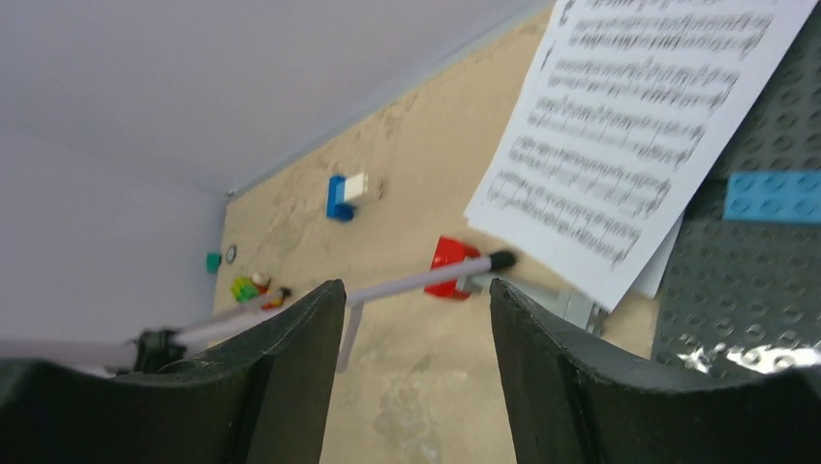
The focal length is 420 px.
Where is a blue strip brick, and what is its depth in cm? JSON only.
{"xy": [775, 196], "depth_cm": 26.6}
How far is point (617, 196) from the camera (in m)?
0.351
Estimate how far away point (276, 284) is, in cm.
71.2
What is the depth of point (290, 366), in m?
0.090
